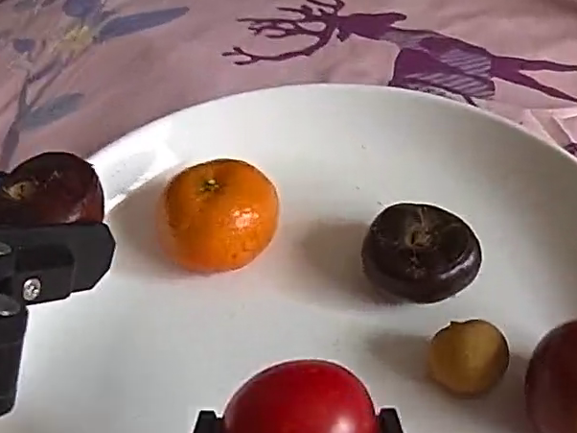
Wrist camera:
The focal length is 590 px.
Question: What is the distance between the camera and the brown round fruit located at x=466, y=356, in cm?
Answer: Approximately 17.6 centimeters.

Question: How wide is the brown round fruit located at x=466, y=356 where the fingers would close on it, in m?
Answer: That'd be about 0.026 meters.

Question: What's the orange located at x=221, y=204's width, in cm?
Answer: 4.3 centimeters, roughly.

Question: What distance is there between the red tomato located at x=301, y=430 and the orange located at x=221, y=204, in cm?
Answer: About 11.3 centimeters, straight-line.

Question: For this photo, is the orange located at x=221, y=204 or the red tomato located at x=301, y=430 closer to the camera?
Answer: The closer one is the red tomato.

